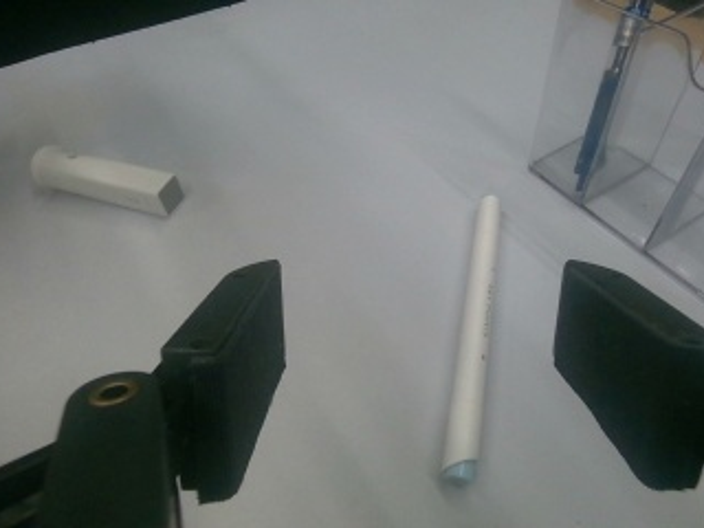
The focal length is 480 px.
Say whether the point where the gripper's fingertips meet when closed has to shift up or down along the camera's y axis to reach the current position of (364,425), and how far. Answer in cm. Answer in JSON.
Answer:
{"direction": "down", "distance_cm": 5.9}

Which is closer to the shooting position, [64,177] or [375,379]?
[375,379]

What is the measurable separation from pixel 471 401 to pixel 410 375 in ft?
0.101

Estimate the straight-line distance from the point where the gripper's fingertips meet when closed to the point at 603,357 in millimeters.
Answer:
44

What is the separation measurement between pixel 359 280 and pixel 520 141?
14.6 cm

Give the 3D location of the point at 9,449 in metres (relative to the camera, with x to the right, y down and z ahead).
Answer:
(-0.140, 0.076, 0.200)

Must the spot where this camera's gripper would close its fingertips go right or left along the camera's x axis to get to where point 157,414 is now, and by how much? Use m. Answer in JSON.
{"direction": "left", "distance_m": 0.038}

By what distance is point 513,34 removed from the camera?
1.272 feet

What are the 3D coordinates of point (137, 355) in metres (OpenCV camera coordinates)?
(-0.099, 0.042, 0.224)

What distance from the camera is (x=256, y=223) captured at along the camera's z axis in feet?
0.894

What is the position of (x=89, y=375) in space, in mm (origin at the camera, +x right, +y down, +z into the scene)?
(-118, 50, 219)

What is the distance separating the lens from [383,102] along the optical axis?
1.115ft

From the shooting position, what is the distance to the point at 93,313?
0.242 metres

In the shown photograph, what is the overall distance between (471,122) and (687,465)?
10.99 inches

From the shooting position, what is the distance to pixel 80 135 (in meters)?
0.345

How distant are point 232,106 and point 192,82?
5.4 centimetres

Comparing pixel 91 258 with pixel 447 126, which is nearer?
pixel 91 258

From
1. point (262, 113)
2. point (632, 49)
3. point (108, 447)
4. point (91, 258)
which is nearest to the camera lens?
point (108, 447)

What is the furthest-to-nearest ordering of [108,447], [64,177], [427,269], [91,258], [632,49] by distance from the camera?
[64,177] > [91,258] > [427,269] > [632,49] > [108,447]

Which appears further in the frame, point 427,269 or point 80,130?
point 80,130

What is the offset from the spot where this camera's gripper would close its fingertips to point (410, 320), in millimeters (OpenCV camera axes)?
(14, 20, 111)

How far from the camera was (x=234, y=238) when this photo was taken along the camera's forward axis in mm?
266

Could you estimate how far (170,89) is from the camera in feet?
1.228

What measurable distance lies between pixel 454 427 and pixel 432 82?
0.861ft

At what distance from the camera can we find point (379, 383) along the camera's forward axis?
0.669ft

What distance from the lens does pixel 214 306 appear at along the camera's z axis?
8.1cm

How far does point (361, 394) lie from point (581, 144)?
0.538 ft
